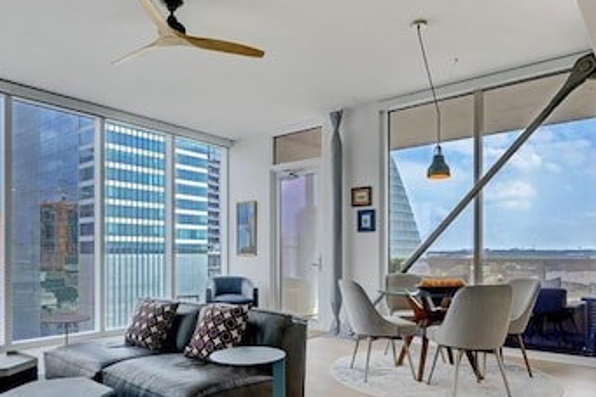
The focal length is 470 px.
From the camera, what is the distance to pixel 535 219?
4.92 metres

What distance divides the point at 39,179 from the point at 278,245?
340cm

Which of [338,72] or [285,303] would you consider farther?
[285,303]

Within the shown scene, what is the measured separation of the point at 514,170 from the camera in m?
5.11

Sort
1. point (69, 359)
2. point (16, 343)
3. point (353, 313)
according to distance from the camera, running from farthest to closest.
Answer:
point (16, 343) > point (353, 313) > point (69, 359)

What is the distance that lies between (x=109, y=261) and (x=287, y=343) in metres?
3.76

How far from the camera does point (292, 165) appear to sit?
707cm

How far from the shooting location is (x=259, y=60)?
4720 millimetres

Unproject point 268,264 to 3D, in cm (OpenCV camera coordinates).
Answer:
(-47, 105, 712)

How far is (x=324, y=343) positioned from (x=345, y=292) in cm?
156

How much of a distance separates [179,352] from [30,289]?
286 centimetres

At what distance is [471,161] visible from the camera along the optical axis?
17.7 feet

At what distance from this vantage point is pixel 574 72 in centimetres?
464

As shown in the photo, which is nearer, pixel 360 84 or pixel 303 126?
pixel 360 84

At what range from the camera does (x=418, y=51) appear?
4598 millimetres

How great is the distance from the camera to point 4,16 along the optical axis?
3.75 m

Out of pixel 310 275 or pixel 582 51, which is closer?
pixel 582 51

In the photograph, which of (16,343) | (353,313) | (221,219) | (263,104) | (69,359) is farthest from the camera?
(221,219)

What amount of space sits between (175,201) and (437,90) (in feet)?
12.7

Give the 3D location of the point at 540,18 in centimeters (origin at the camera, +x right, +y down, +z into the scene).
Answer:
(190, -138, 399)

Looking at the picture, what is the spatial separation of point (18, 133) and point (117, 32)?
216 cm

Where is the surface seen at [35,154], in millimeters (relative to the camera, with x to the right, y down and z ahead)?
(-3062, -485, 5403)

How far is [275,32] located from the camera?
413 centimetres
